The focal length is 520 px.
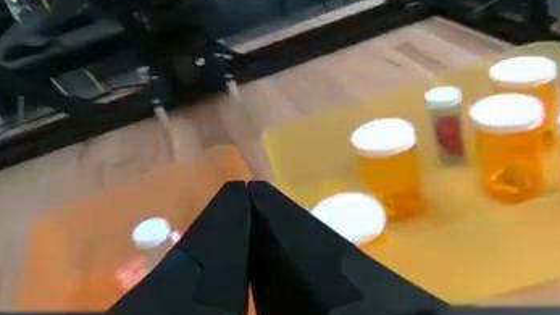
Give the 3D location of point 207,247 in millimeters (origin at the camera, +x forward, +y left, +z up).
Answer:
(75, 11, -13)

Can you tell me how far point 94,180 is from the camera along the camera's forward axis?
0.599 meters

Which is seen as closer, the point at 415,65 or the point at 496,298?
the point at 496,298

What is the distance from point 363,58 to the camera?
0.695 m

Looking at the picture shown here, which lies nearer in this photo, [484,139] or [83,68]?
[484,139]

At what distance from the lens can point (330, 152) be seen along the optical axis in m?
0.467

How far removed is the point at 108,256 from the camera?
0.457 metres

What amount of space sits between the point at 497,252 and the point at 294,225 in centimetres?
26.4

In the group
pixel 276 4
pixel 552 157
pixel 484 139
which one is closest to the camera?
pixel 484 139

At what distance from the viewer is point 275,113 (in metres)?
0.629

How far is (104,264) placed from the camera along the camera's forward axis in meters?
0.453

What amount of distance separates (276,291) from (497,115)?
1.104ft

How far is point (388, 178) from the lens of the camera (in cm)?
39.6

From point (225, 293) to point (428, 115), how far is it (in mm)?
425

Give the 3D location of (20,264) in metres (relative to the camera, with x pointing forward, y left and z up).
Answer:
(0.489, 0.253, -0.104)

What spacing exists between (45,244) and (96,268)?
0.054 metres

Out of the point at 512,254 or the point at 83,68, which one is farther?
the point at 83,68

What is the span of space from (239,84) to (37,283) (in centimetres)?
41.7

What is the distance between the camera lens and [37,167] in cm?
67.6

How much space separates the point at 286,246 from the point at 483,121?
33.2 centimetres

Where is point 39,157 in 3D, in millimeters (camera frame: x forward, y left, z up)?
(702, 338, -1)

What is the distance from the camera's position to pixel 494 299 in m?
0.339

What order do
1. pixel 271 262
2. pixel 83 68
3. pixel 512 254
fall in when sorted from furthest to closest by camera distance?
pixel 83 68, pixel 512 254, pixel 271 262
